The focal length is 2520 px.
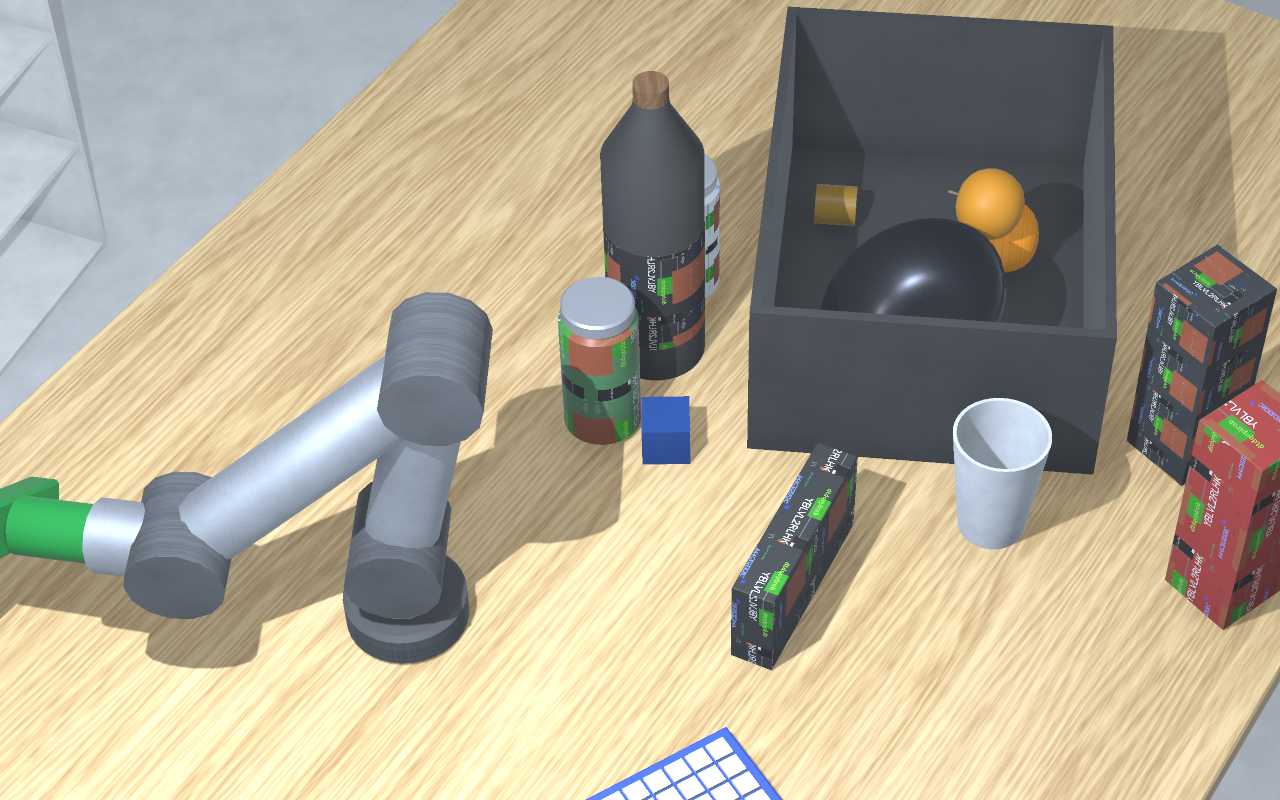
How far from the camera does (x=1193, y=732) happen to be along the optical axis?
1.990 m

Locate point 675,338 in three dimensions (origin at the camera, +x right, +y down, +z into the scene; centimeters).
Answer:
(3.1, -5.4, 222.2)

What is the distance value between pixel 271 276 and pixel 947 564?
0.700 metres

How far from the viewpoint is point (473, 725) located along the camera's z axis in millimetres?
2008

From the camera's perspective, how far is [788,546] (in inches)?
79.14

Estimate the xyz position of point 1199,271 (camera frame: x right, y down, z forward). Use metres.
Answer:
(0.458, -0.105, 2.058)

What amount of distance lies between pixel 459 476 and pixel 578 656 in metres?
0.222

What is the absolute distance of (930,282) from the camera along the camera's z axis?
7.486 feet

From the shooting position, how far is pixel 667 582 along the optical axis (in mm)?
2102

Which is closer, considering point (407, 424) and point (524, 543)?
point (407, 424)

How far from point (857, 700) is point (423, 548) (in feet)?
1.209

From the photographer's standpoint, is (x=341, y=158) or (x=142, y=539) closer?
(x=142, y=539)

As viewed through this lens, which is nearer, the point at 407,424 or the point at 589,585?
the point at 407,424

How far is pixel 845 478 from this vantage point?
2.058m

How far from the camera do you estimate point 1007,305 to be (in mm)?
2307

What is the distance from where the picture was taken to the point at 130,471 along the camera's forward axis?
7.208 ft

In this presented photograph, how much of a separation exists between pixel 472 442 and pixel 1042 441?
0.499 m
